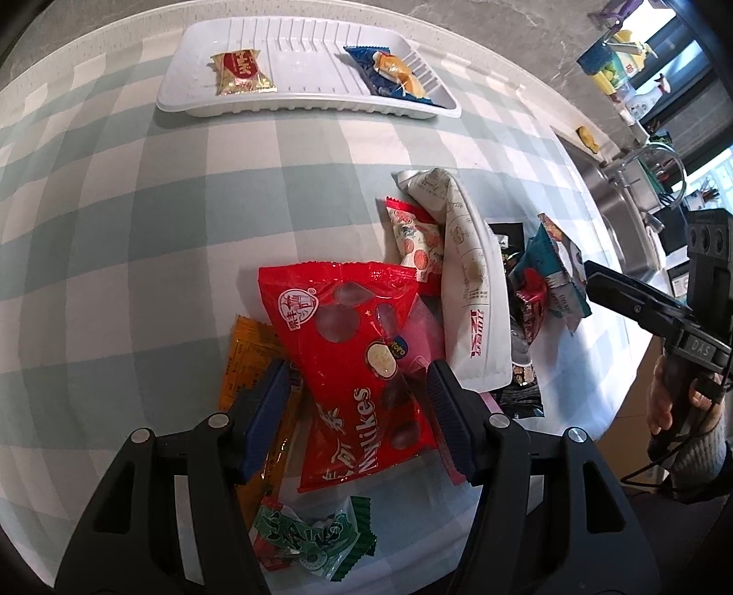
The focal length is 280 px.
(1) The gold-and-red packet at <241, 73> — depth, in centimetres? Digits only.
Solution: 17.6
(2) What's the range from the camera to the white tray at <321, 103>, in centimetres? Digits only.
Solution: 19.7
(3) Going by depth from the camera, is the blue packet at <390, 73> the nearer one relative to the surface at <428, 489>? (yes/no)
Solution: no
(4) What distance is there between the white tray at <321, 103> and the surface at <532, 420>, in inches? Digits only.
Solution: 12.8
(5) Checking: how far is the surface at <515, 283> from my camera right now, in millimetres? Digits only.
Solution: 190
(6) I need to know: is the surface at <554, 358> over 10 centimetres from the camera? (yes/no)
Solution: yes
